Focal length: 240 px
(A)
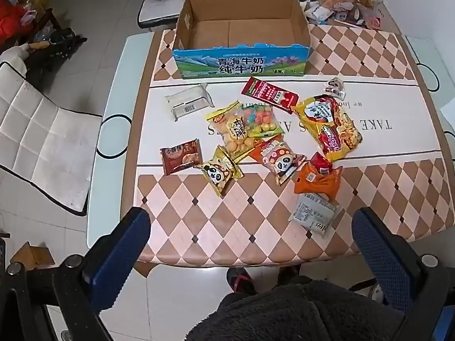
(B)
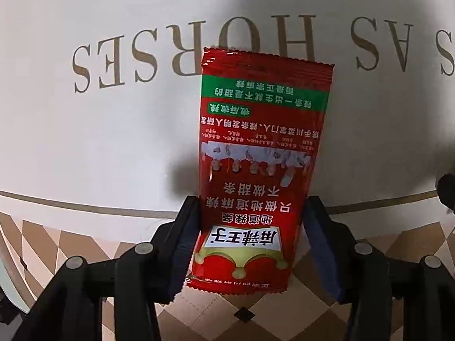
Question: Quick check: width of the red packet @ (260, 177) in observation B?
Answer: around 54 millimeters

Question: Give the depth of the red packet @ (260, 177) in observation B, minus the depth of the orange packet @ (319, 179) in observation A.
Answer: -388 millimeters

